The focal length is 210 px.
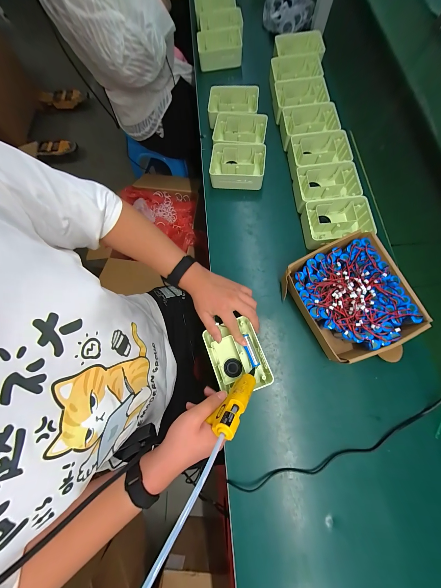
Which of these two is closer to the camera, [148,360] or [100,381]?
[100,381]

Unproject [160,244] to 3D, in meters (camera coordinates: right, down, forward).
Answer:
(-0.121, -0.100, 0.420)

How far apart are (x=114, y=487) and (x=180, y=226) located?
0.918 meters

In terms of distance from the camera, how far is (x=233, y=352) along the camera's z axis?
45.8 centimetres

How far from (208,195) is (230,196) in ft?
0.209

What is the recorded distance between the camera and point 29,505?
0.191m

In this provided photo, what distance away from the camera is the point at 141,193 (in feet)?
3.434

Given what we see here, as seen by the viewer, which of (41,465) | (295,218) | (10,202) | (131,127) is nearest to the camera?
(41,465)

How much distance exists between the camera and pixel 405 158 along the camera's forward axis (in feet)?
2.855

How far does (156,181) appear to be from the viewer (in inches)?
43.71

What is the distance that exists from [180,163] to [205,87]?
0.381 metres

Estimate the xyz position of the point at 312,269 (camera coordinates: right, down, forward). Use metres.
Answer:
(0.189, -0.050, 0.424)

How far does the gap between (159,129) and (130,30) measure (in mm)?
289

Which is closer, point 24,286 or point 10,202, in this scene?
point 24,286

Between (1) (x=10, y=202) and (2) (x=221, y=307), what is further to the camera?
(2) (x=221, y=307)

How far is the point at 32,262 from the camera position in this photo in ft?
0.749

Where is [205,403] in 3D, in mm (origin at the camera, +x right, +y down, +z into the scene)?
(-25, 187, 355)

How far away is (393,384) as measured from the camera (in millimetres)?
414

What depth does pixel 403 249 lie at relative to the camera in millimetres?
517

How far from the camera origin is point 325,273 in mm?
417

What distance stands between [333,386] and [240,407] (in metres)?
0.215

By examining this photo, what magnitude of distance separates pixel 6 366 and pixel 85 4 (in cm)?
93.3

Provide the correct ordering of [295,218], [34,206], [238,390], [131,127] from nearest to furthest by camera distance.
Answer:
[34,206]
[238,390]
[295,218]
[131,127]
